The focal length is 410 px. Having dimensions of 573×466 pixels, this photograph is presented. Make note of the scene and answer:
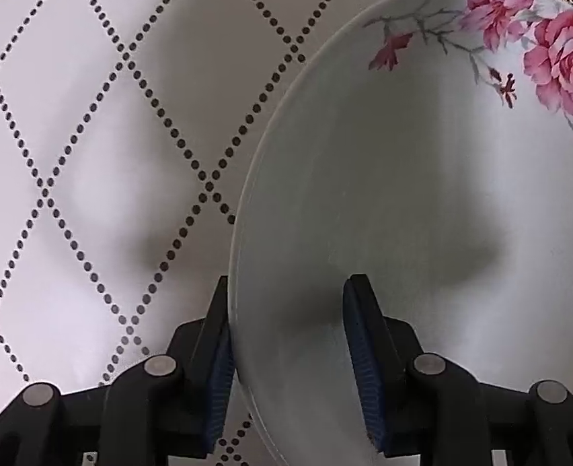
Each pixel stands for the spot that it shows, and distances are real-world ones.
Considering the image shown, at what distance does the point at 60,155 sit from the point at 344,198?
10.6cm

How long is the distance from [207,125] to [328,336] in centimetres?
8.4

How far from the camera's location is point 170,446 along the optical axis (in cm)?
7.1

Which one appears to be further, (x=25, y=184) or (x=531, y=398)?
(x=25, y=184)

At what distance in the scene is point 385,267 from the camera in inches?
5.28

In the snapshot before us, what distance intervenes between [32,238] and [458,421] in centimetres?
15.1

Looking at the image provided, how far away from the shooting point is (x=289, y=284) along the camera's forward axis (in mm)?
116

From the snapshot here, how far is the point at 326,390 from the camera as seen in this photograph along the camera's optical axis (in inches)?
4.83

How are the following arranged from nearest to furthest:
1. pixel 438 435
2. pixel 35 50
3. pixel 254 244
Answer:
pixel 438 435
pixel 254 244
pixel 35 50

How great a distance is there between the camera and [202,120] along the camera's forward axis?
0.469ft

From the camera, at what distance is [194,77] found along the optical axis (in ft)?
0.47

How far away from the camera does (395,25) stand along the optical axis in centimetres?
10.8

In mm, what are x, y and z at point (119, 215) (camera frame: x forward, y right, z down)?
(141, -61, -5)

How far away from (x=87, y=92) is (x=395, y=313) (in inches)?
5.47

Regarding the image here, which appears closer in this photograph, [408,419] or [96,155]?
[408,419]

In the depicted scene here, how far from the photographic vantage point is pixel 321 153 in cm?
11.4

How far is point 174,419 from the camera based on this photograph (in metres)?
0.07

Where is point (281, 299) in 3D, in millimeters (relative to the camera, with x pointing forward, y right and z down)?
(114, -1, 18)

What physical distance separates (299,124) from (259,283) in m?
0.04

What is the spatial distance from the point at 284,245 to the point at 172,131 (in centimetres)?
6.4

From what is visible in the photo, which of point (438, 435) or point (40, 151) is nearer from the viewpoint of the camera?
point (438, 435)

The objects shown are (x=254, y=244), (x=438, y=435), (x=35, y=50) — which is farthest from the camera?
(x=35, y=50)

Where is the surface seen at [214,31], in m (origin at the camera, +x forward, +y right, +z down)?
(0.142, -0.028, -0.076)
